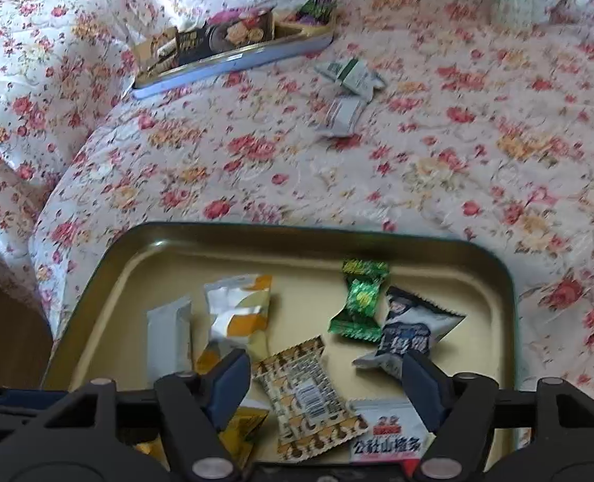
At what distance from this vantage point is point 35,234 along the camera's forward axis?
0.378 metres

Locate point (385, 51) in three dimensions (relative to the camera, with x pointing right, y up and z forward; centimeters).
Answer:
(10.0, 22.7, 41.6)

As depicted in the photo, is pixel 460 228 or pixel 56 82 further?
pixel 56 82

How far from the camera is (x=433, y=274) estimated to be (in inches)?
9.62

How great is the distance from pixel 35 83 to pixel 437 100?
1.634ft

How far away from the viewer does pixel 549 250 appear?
21.5 centimetres

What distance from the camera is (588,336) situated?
0.208m

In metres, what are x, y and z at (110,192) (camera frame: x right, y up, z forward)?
(-0.201, 0.054, 0.383)

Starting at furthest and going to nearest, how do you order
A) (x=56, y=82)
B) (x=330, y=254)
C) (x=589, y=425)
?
(x=56, y=82) → (x=330, y=254) → (x=589, y=425)

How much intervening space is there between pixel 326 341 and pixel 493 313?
108 millimetres

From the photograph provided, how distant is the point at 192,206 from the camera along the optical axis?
12.76 inches

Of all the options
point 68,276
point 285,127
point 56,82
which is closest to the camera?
point 68,276

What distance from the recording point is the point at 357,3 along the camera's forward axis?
1.800 feet

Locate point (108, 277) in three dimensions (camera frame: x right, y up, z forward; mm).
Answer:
(-158, -28, 297)

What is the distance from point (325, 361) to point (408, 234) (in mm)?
99

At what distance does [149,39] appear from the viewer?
513 mm

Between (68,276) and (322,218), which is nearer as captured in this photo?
(322,218)

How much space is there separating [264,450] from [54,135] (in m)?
0.492

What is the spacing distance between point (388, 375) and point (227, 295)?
0.119 metres

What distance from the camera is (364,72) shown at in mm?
350

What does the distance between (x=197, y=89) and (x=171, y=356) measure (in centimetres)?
36.8

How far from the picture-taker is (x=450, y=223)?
247mm

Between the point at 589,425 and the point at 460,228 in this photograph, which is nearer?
the point at 589,425
